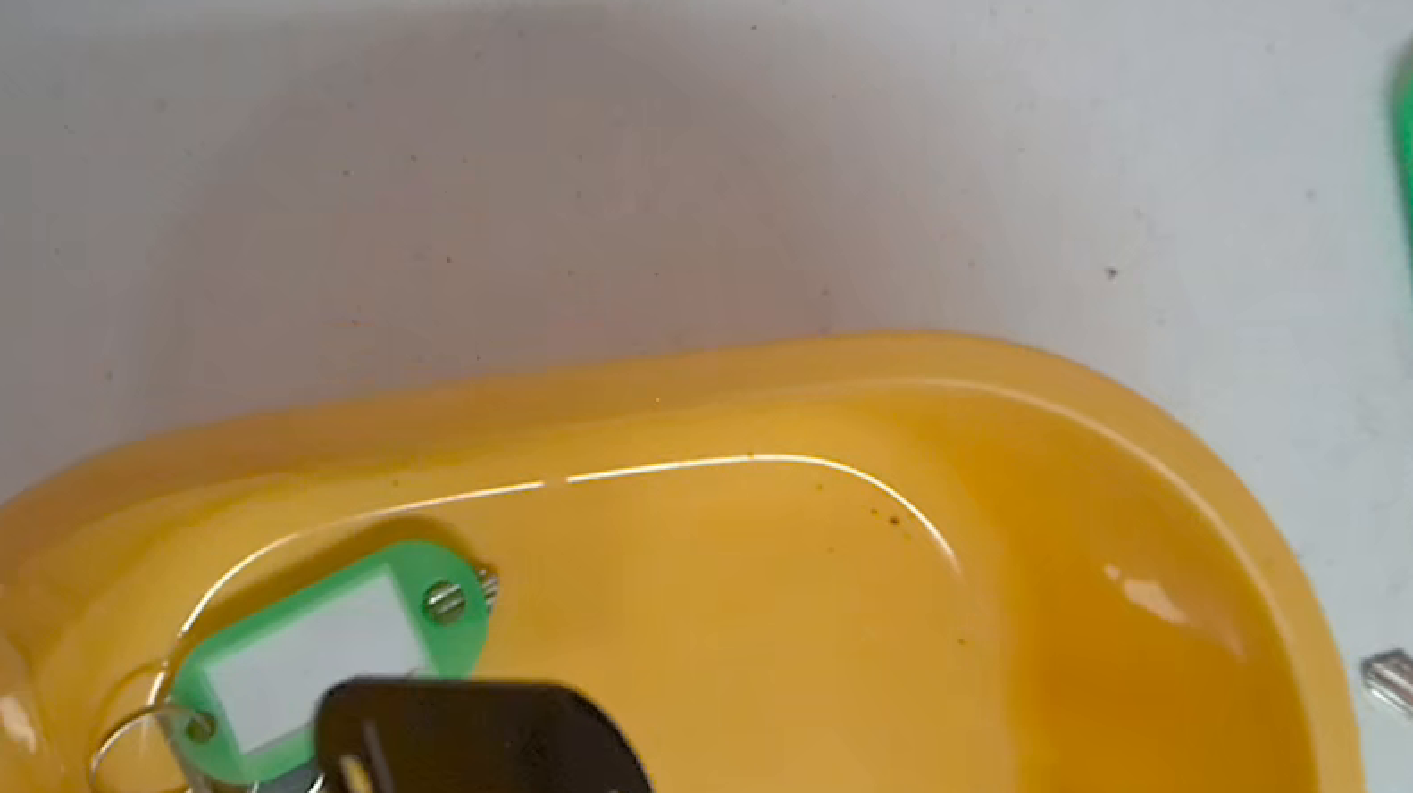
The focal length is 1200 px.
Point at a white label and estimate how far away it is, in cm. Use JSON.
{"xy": [359, 633], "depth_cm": 17.7}
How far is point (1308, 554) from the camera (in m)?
0.195
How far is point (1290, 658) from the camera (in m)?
0.127
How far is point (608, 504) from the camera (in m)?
0.184
